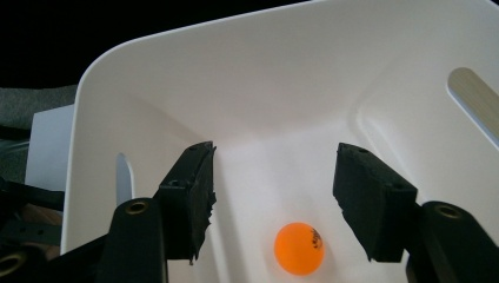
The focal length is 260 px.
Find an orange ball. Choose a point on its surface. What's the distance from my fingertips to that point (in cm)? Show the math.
Where the fingertips would meet: at (269, 156), depth ≈ 11.2 cm
Orange ball: at (299, 248), depth ≈ 21.5 cm
Ahead = object depth - fingertip depth = 21.5 - 11.2 = 10.3 cm
Right of the fingertips ≈ 3.4 cm
Down from the fingertips ≈ 8.3 cm
Total distance = √(ahead² + right² + down²) = √(10.3² + 3.4² + 8.3²) = 13.7 cm
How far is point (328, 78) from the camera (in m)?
0.24
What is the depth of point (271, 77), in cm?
21.6
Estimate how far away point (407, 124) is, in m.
0.25
